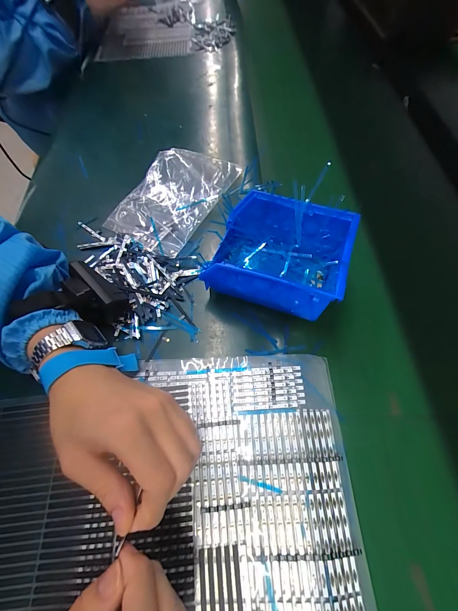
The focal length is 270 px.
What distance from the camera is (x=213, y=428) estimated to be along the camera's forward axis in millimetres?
246

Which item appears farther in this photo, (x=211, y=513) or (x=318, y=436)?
(x=318, y=436)

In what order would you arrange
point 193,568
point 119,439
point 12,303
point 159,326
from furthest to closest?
point 159,326
point 12,303
point 193,568
point 119,439

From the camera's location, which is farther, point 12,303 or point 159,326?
point 159,326

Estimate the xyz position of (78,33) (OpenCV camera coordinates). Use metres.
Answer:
(-0.312, -0.564, 0.556)

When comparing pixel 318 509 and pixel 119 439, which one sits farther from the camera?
pixel 318 509

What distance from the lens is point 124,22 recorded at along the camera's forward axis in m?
0.74

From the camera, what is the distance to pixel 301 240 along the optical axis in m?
0.31

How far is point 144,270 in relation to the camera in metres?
0.33

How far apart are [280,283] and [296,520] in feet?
0.64

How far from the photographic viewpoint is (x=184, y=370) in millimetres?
277

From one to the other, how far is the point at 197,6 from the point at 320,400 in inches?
44.85

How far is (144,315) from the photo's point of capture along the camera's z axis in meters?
0.30

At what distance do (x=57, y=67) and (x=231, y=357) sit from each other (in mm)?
744

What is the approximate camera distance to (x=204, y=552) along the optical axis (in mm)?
208

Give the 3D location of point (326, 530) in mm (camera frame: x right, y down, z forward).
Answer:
(76, 175, 209)

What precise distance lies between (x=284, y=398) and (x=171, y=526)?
13.9 cm

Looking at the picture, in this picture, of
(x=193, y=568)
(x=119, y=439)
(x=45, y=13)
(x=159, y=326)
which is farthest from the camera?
(x=45, y=13)

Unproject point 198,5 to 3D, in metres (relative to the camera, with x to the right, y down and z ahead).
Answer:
(-0.092, -0.900, 0.804)

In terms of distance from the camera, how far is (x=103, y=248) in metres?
0.36

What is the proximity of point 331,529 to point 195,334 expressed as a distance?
0.673 ft

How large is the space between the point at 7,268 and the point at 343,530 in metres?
0.36

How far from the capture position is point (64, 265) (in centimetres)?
29.4
